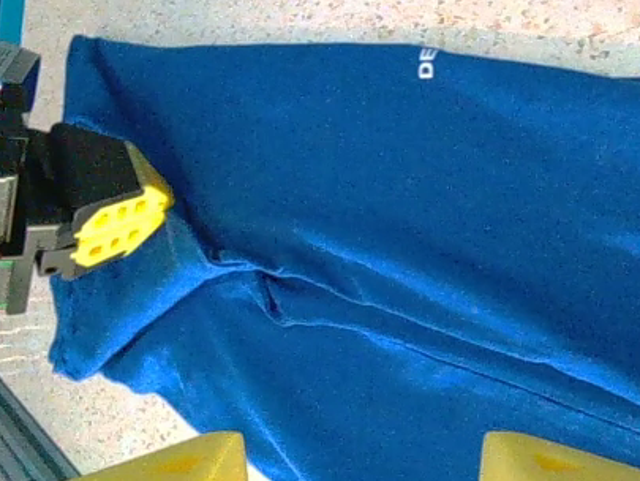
need distance point <315, 133> to the spot seen at <525, 241>
Answer: 11.9 centimeters
If I'm looking through this camera, how far away is the spot seen at <525, 241>?
Answer: 22.8 centimeters
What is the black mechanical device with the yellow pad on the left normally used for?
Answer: It is normally used for grasping and moving things.
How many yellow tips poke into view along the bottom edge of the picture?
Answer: There are two yellow tips along the bottom edge.
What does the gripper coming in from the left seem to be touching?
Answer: Blue fabric.
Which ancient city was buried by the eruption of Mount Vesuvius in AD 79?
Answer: Pompeii was buried by that eruption, along with nearby towns such as Herculaneum.
